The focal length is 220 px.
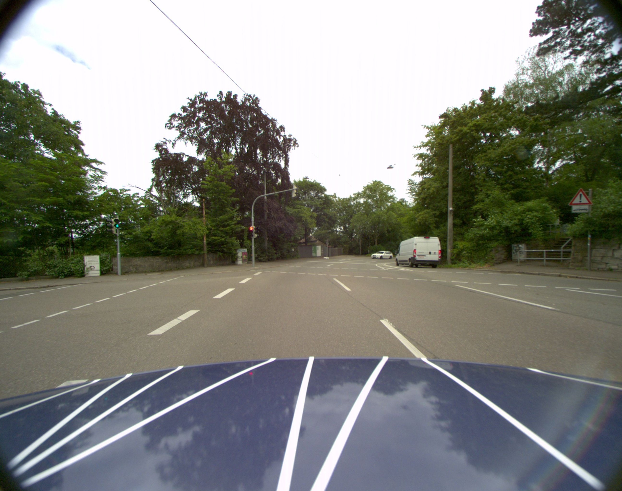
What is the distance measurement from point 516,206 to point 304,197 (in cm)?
2347

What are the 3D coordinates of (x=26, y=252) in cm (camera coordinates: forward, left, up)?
(1176, 1537, -26)

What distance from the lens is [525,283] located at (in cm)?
907

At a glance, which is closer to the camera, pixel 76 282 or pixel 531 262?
pixel 76 282

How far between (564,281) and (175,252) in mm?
21094

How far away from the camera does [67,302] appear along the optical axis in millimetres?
7401

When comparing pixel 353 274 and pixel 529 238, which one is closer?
pixel 353 274

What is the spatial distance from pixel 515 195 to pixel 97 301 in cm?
2458

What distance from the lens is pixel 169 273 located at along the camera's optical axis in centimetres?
1414

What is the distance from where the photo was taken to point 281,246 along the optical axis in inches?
997

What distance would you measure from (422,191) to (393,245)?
2874cm

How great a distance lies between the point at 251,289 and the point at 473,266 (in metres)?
15.3

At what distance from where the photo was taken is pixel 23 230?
10636 mm

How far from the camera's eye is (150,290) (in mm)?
9197

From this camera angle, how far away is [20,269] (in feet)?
44.8

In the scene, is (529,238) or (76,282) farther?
(529,238)

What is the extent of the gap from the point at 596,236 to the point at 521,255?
4960 mm

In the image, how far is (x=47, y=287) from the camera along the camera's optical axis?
10.4 m

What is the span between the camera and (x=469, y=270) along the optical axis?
1452 centimetres

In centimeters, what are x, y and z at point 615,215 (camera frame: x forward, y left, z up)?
(849, -1180, 128)

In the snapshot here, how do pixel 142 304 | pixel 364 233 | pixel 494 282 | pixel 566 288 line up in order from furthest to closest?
pixel 364 233
pixel 494 282
pixel 566 288
pixel 142 304

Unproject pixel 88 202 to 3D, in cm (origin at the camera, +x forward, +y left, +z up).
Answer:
(1230, 1259, 253)

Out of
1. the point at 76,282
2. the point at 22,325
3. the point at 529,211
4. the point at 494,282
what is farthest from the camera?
the point at 529,211
